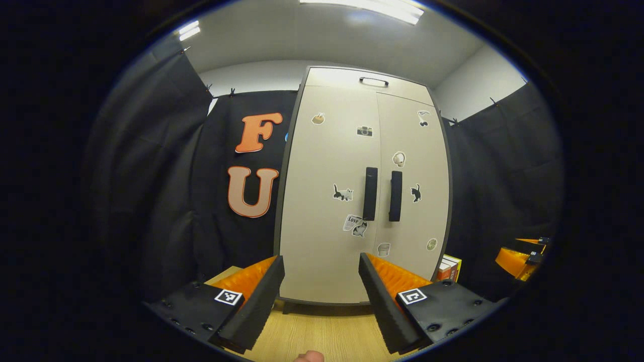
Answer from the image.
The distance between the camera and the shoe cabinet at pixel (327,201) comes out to 16 inches.
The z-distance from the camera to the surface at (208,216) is 31 inches.
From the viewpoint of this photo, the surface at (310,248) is 15 inches away.
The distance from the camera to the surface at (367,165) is 16 inches.
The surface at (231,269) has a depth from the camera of 28 inches.
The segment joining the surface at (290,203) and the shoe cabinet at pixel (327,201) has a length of 4 inches.
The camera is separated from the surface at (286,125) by 36 inches.
